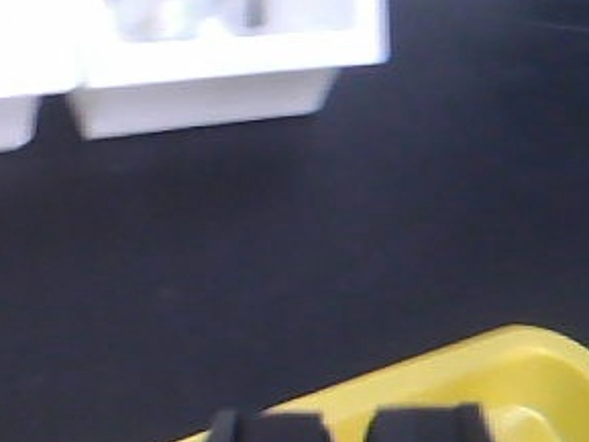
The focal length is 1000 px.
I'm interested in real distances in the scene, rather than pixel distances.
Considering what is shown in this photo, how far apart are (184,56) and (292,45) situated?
0.188 ft

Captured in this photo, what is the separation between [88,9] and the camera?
450 mm

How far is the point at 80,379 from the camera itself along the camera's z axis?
412 millimetres

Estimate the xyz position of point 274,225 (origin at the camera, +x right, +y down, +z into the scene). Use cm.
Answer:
(-1.0, 0.2, 50.0)

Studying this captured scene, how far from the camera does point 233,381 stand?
0.427 metres

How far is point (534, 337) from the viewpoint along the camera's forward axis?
44.0 cm

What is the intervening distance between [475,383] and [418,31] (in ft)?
0.986

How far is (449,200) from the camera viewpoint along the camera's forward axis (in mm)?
544

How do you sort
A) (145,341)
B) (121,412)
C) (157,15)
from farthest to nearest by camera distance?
(157,15) > (145,341) > (121,412)

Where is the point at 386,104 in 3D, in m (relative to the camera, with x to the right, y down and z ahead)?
(0.054, -0.069, 0.591)

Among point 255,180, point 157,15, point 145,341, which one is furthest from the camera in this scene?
point 157,15

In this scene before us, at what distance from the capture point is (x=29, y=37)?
0.452 meters

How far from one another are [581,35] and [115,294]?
0.412 meters

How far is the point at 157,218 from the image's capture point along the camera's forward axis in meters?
0.484

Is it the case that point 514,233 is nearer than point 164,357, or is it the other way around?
point 164,357

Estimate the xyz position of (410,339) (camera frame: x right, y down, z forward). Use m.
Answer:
(0.054, 0.055, 0.466)

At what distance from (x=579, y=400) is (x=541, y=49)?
1.032 feet

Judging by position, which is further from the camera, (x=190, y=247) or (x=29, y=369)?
(x=190, y=247)

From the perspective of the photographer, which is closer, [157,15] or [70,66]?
[70,66]

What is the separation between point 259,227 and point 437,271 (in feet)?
0.301

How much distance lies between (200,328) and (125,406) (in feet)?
0.171

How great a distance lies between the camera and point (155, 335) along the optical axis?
1.431 feet

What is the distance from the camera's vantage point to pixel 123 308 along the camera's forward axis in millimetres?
443
